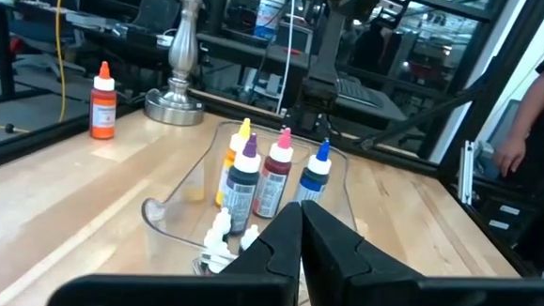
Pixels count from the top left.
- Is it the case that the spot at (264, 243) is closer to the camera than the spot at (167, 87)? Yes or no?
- yes
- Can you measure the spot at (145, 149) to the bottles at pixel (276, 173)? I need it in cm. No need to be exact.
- Around 25 centimeters, point to point.
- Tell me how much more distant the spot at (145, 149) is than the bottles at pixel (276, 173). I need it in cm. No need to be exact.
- 12 centimeters, approximately.
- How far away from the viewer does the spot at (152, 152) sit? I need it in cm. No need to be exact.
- I'd estimate 50 centimeters.
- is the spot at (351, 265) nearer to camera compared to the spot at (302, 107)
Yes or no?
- yes
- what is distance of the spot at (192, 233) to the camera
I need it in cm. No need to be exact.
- Depth: 35 centimeters.
